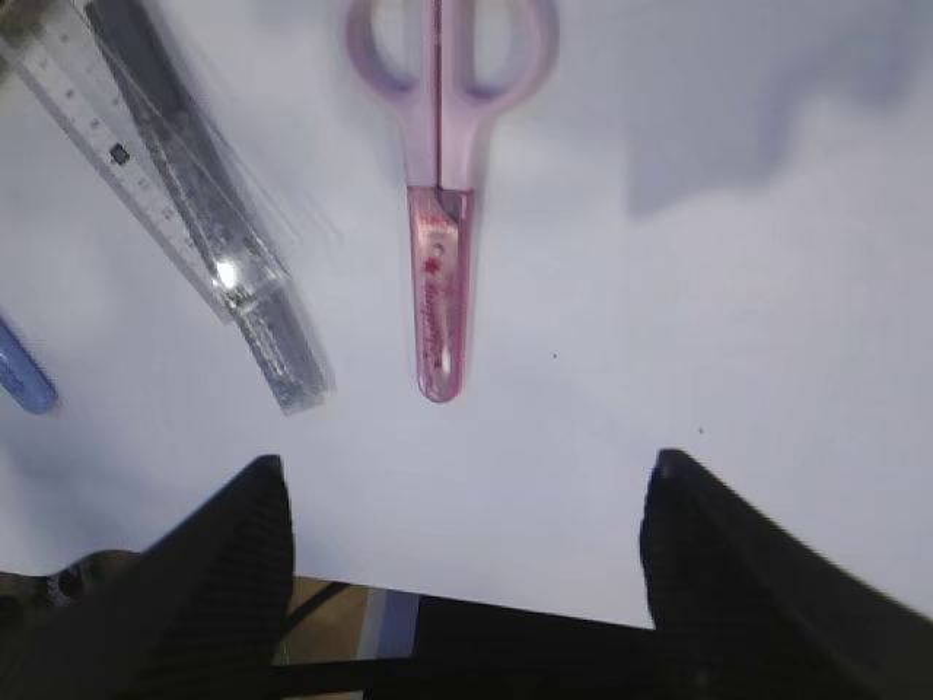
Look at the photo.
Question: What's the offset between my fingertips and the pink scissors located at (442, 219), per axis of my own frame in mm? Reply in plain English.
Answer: For the tool tip to get to the pink scissors located at (442, 219), move it 4 mm left, 17 mm up and 95 mm forward.

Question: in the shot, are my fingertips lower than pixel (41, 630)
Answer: No.

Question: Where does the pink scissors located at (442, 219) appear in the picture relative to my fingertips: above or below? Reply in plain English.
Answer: In the picture, the pink scissors located at (442, 219) is above the fingertips.

